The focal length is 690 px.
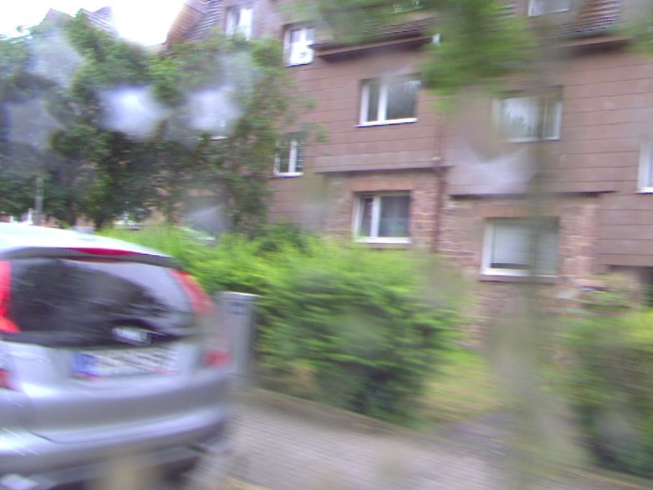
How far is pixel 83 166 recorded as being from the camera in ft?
48.0

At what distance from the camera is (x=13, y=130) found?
13.5 metres

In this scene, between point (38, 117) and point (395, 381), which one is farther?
point (38, 117)

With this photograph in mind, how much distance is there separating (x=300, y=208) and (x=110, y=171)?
4.97 meters

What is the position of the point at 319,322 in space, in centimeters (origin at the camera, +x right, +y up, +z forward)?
(-5, -74, 692)

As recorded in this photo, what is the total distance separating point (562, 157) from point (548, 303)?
52 cm

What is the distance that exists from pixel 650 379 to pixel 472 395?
11.1 feet

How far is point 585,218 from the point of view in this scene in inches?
521

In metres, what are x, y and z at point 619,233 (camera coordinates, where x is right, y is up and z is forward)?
(5.61, 0.25, 12.68)

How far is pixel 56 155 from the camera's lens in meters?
14.1

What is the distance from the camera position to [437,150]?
15.3 m

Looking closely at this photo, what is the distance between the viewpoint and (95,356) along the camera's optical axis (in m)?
3.70

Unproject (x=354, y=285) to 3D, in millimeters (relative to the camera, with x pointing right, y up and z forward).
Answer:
(297, -390, 6916)

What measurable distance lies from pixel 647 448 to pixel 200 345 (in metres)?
3.47

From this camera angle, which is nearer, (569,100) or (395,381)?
(569,100)

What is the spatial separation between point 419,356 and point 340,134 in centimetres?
1150

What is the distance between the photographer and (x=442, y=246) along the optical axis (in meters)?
15.3

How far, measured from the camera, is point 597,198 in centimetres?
1312

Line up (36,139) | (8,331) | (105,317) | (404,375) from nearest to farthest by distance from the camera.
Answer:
(8,331) → (105,317) → (404,375) → (36,139)

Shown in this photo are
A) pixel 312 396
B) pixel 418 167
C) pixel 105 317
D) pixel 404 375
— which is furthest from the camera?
pixel 418 167

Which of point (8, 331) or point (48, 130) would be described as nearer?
point (8, 331)

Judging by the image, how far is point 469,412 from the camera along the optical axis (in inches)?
284

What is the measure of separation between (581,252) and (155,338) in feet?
36.0
